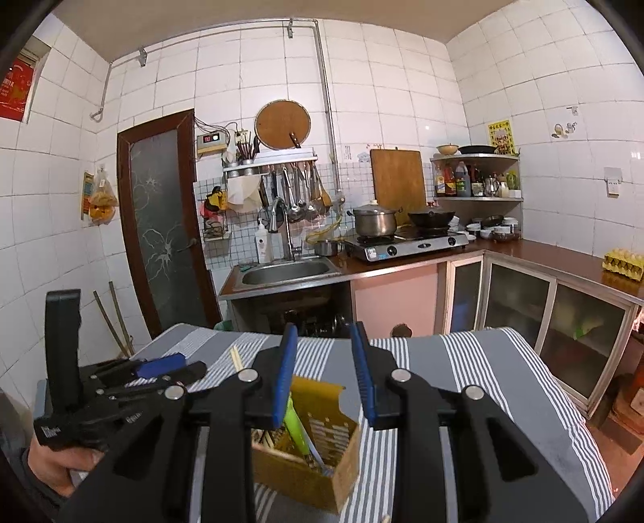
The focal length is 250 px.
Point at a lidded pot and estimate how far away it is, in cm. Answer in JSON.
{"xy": [372, 221], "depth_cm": 132.0}
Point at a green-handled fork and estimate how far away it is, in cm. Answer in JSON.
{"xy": [298, 428], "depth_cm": 22.5}
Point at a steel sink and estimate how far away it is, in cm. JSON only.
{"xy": [288, 271], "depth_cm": 132.1}
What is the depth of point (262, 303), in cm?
116.0
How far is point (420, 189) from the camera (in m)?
1.72
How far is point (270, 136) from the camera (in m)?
1.43
